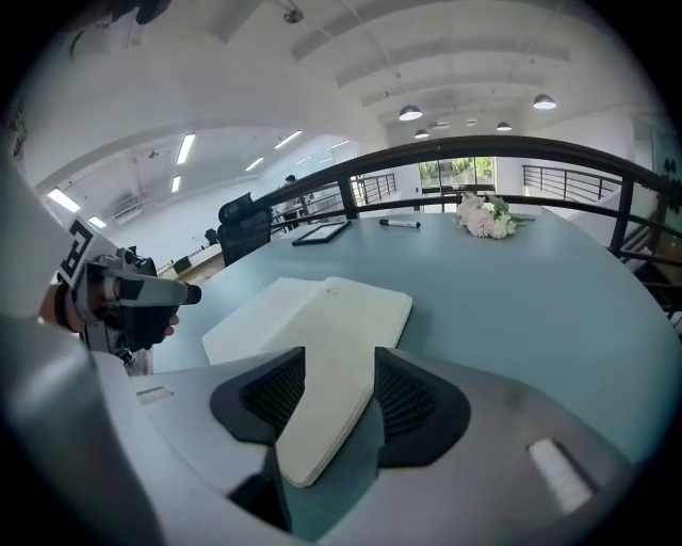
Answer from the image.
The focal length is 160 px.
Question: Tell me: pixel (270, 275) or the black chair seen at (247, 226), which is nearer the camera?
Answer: pixel (270, 275)

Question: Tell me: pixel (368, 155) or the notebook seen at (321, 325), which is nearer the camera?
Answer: the notebook seen at (321, 325)

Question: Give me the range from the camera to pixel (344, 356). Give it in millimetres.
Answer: 139 millimetres

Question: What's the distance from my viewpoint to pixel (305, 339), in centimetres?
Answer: 16.6 centimetres

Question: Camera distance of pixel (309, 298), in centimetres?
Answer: 22.5 centimetres

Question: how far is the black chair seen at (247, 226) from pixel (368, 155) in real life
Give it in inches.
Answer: 36.8 inches

